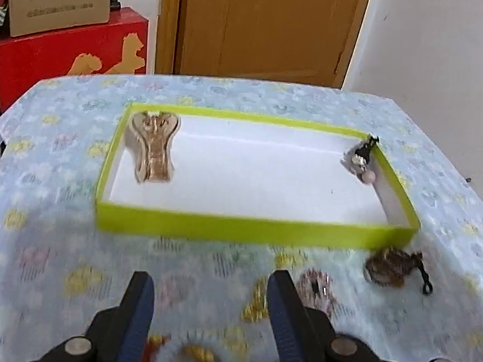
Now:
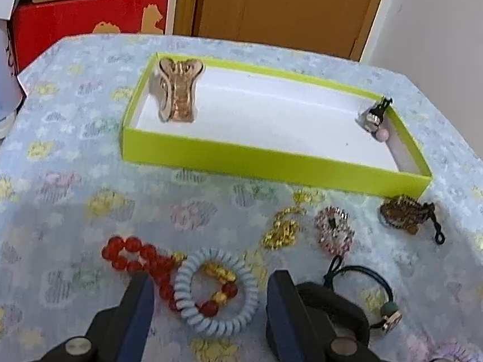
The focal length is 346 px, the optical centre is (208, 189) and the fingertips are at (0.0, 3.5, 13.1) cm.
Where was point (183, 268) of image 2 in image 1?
[161, 350]
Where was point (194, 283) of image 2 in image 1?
out of view
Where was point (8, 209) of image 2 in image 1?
out of view
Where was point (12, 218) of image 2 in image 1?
out of view
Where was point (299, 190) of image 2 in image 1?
[281, 252]
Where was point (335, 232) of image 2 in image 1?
[318, 299]
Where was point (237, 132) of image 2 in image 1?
[215, 193]
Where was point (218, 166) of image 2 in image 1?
[196, 234]
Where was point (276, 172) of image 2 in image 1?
[256, 236]
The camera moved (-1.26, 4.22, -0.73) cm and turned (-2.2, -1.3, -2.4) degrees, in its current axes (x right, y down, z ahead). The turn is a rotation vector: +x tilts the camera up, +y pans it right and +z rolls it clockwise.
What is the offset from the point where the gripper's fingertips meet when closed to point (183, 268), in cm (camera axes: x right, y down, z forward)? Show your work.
Match in image 1: (161, 350)
Lens distortion: too large to triangulate
Depth by eye ~ 19.4 cm
Right of the camera = (x - centre x) * depth / focal length = (183 - 208) * 19.4 / 346 = -1.4 cm
Down from the camera = (y - centre y) * depth / focal length = (268 - 189) * 19.4 / 346 = 4.4 cm
From the fingertips = (right, down, depth) - fingertips = (-1.4, 4.4, 19.4) - (0.0, 3.5, 13.1) = (-1.4, 0.9, 6.3) cm
Between the fingers? no
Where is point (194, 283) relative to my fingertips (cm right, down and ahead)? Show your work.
Match in image 1: out of view, so can't triangulate
Depth by eye ~ 20.5 cm
Right of the camera = (x - centre x) * depth / focal length = (194 - 208) * 20.5 / 346 = -0.8 cm
Down from the camera = (y - centre y) * depth / focal length = (283 - 189) * 20.5 / 346 = 5.6 cm
From the fingertips = (right, down, depth) - fingertips = (-0.8, 5.6, 20.5) - (0.0, 3.5, 13.1) = (-0.8, 2.1, 7.4) cm
Between the fingers? no
